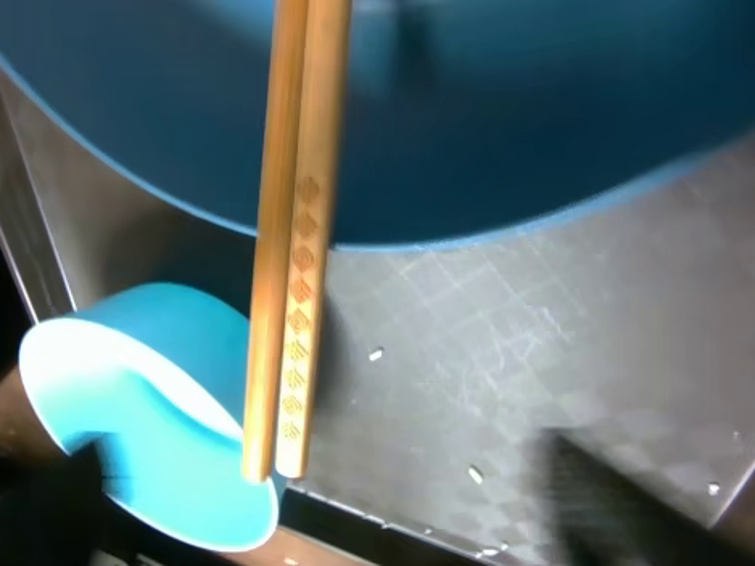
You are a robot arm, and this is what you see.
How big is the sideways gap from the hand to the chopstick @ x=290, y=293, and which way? left 0.005 m
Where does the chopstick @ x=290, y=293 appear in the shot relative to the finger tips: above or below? above
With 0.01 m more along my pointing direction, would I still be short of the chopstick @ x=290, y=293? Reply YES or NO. YES
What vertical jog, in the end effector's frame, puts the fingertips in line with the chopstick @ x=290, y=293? up 0.024 m
